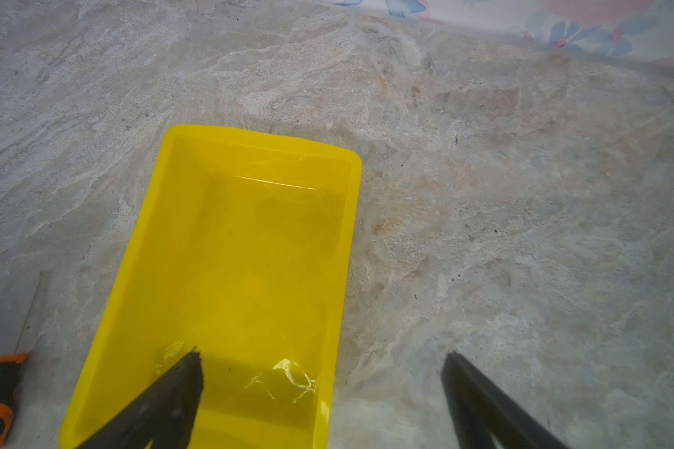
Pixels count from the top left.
<question>Lateral shift needed to align the end effector with the yellow bin seen at (246, 250)? [cm] Number only. Positive means right.</question>
<answer>-8.1</answer>
<question>Find the distance between the yellow bin seen at (246, 250) and the camera. [cm] Number only.</question>
<answer>27.5</answer>
